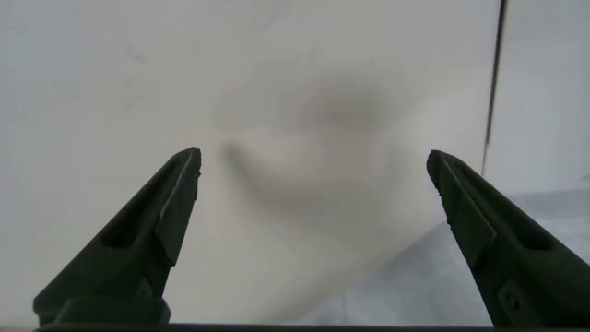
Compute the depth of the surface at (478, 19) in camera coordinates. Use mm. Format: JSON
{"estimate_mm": 190}
